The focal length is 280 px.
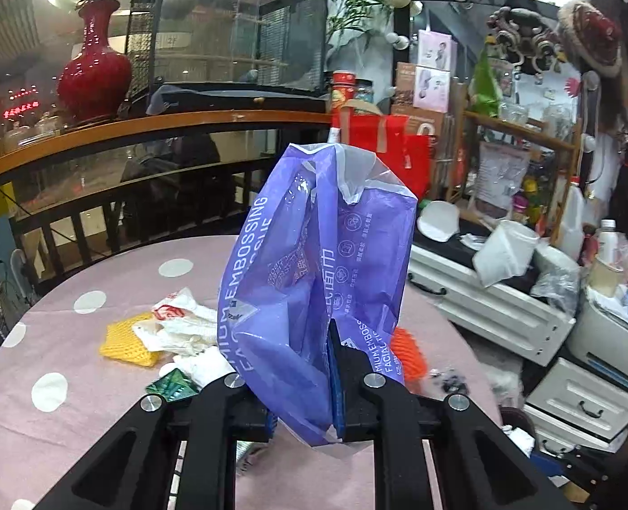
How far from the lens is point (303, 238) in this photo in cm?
10.3

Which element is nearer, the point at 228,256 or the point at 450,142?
the point at 228,256

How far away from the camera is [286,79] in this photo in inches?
34.05

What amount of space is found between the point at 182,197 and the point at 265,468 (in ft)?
3.880

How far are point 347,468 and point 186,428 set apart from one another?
0.226 meters

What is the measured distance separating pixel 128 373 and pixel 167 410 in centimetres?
30.1

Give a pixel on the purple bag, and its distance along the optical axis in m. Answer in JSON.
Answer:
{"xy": [314, 276], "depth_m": 0.105}

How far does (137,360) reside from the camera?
0.277 metres

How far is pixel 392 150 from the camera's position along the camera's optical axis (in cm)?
65.8

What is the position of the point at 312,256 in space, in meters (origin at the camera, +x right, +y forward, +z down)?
(-0.001, 0.105, 0.001)

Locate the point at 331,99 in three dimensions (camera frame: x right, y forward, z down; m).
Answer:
(0.063, 0.823, -0.520)

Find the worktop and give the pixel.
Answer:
(80,419)

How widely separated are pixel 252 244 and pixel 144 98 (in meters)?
0.630

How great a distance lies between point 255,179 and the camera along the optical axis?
1.400 meters

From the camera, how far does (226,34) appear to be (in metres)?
0.650

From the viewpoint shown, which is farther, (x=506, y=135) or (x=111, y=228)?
(x=111, y=228)

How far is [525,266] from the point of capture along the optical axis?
488 mm

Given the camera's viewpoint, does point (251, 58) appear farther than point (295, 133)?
No

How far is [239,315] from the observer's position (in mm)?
83
